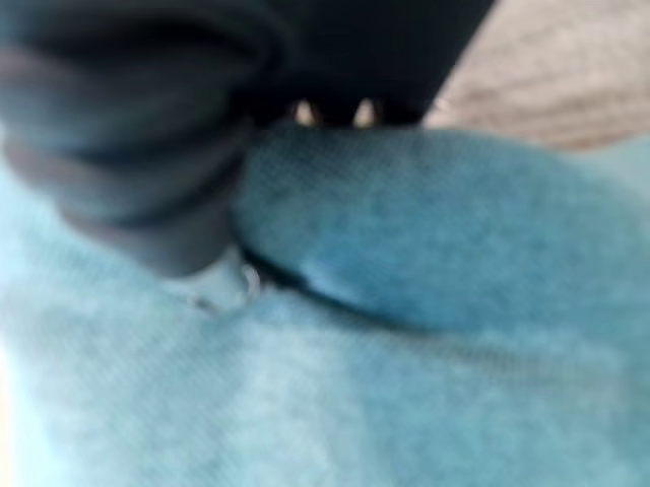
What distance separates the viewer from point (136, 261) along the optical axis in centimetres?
9.1

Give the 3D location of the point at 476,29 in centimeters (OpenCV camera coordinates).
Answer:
(3.5, -4.8, 6.7)

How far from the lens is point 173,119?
6.2cm

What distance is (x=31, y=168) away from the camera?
6.8 cm

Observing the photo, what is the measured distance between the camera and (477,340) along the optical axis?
0.118 m

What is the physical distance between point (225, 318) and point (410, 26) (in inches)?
3.90

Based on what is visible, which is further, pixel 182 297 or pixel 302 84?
pixel 182 297

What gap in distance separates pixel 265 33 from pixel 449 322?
0.107 meters

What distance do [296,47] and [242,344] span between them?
9.4cm

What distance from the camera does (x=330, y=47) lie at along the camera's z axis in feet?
0.210

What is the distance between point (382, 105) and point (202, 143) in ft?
0.170

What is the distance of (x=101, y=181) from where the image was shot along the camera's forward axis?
0.225ft

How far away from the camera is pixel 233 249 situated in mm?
111

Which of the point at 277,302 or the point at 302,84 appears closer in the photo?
the point at 302,84

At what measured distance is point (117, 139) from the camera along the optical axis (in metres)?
0.061

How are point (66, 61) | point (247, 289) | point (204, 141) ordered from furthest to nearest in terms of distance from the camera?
1. point (247, 289)
2. point (204, 141)
3. point (66, 61)

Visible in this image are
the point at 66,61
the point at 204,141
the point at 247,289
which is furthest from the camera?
the point at 247,289

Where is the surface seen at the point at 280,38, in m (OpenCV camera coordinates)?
(-0.005, -0.041, 0.059)

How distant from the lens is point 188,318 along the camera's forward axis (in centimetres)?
12.0

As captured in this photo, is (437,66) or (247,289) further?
(247,289)

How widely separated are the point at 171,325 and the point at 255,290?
3.9cm

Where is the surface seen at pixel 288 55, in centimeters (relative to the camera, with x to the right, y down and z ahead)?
(-0.4, -4.1, 6.4)

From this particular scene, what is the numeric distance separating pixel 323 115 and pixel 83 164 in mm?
62
